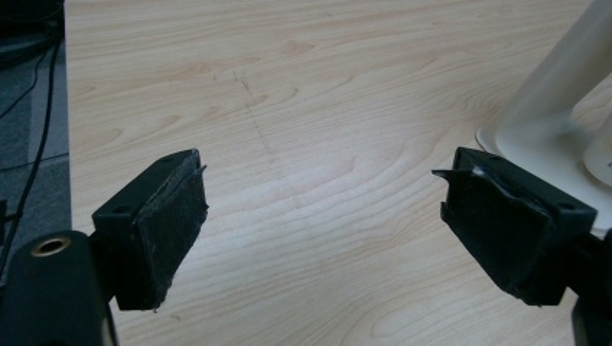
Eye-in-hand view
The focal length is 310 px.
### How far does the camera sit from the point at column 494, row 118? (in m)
The range from the camera to the point at column 494, row 118 is 0.291m.

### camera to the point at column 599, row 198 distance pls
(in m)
By my estimate, the point at column 599, row 198 is 0.267m from the camera.

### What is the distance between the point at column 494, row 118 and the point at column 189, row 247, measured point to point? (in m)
distance from the point at column 494, row 118 to the point at column 189, row 247 is roughly 0.297m

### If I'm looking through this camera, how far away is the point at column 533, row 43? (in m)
The point at column 533, row 43 has a depth from the camera of 0.407m.

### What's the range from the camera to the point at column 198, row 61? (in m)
Seen from the camera, the point at column 198, row 61 lies at a depth of 0.331m.

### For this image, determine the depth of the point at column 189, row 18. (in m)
The distance from the camera to the point at column 189, row 18 comes out to 0.372m.

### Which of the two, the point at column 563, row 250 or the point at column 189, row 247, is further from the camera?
Of the point at column 563, row 250 and the point at column 189, row 247, the one farther from the camera is the point at column 189, row 247.

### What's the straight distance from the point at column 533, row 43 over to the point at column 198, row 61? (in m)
As the crow flies, the point at column 533, row 43 to the point at column 198, row 61 is 0.422m.

